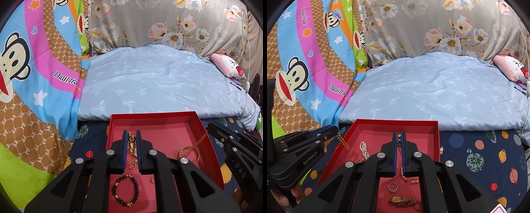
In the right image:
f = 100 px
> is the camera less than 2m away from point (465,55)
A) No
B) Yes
B
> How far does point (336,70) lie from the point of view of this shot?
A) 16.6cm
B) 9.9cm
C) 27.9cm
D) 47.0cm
D
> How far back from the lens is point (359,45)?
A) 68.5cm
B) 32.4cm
A
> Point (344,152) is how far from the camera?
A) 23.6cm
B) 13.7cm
A
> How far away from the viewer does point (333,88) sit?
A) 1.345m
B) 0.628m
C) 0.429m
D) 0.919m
C
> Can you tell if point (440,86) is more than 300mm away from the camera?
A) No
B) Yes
B
